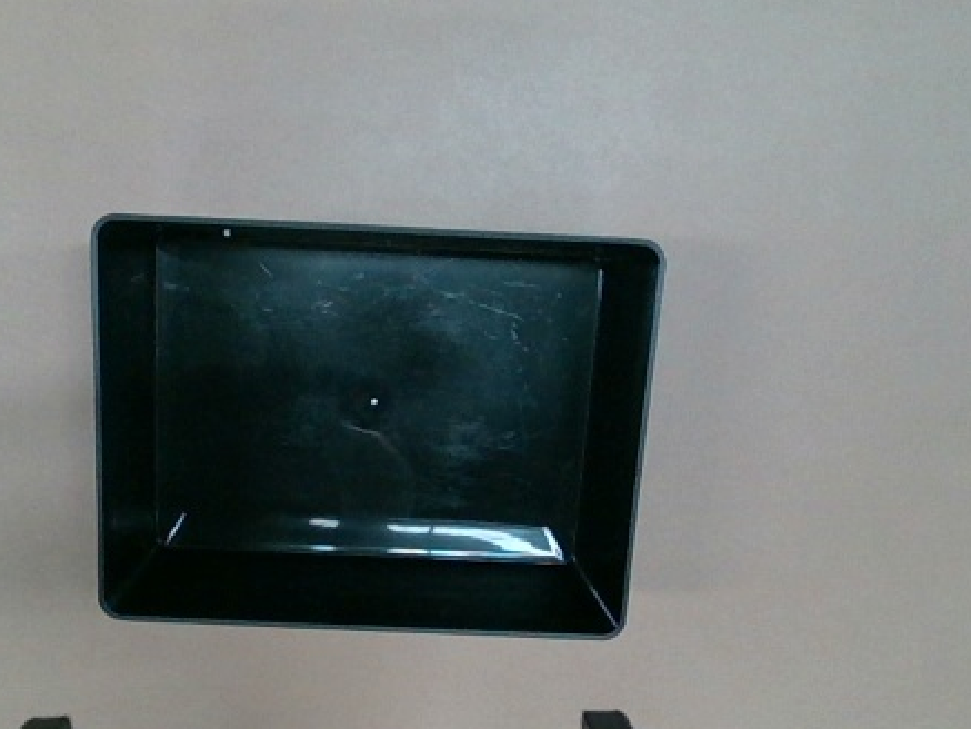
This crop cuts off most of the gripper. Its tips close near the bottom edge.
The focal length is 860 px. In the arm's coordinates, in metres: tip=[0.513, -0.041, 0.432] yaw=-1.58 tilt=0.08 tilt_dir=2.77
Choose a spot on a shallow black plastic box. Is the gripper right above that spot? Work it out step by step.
Shallow black plastic box: pixel (367, 423)
Spot straight below the gripper: (381, 381)
Error right in the image ≈ -0.010 m
Error up in the image ≈ -0.029 m
Image right, in the arm's axes = (cos(yaw), sin(yaw)) = (cos(-1.58), sin(-1.58)) = (-0.009, -1.000)
Image up, in the arm's axes = (-sin(yaw), cos(yaw)) = (1.000, -0.009)
Move = error right * image right + error up * image up = -0.010 * (-0.009, -1.000) + (-0.029) * (1.000, -0.009) = (-0.029, 0.010) m
Goal = tip + move = (0.513, -0.041) + (-0.029, 0.010) = (0.484, -0.031) m
Length of the move = sqrt((-0.029)^2 + 0.010^2) = 0.031 m
Lined up (within 0.02 m)? 0.031 >= 0.02, so no
